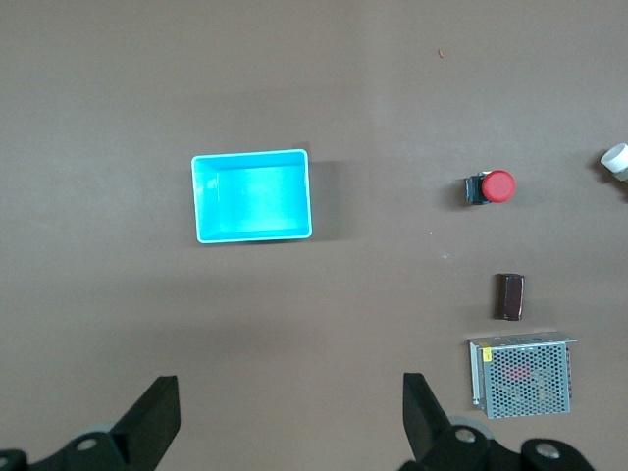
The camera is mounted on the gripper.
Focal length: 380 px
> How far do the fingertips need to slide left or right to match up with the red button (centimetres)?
right by 22.6
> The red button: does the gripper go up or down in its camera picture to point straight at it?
up
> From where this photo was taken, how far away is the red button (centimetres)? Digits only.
45.2
